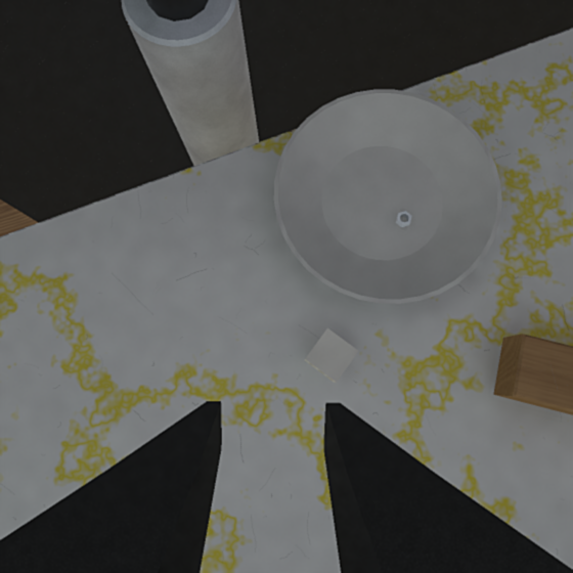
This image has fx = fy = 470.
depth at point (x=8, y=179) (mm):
711
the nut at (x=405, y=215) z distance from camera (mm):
335
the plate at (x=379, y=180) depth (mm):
344
